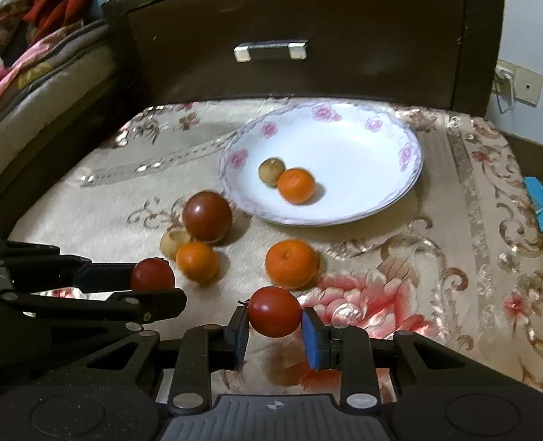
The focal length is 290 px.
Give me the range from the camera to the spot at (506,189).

Roughly 219mm

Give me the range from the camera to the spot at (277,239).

Roughly 234mm

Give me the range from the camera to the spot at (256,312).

Roughly 130mm

